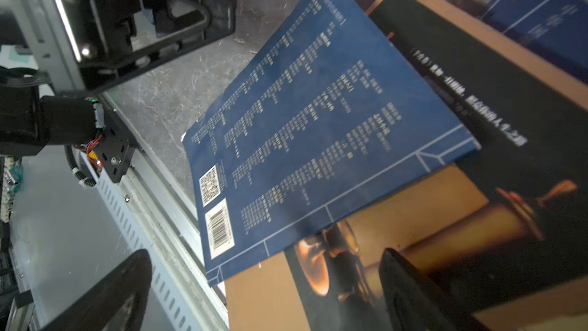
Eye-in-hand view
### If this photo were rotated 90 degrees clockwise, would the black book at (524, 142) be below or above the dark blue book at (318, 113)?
below

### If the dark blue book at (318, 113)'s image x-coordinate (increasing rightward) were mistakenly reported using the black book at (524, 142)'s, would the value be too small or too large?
too large

